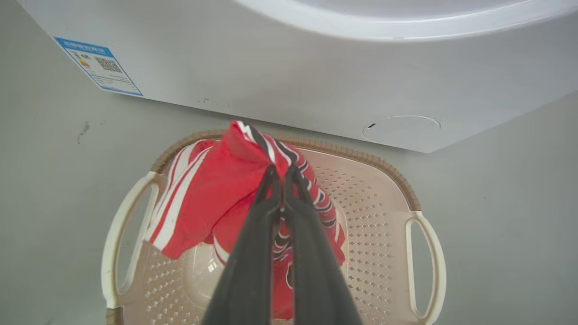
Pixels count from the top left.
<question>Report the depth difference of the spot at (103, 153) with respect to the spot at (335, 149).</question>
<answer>Seen from the camera, the spot at (103, 153) lies further off than the spot at (335, 149) by about 101 millimeters.</answer>
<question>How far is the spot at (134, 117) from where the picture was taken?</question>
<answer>Relative to the camera, the spot at (134, 117) sits at a depth of 382 millimeters.</answer>
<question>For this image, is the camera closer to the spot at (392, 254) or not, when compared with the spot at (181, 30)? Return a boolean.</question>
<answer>false</answer>
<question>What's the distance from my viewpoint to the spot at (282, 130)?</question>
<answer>The z-distance from the camera to the spot at (282, 130) is 401 millimeters.</answer>
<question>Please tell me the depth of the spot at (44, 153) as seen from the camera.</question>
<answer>The spot at (44, 153) sits 342 millimeters from the camera.</answer>
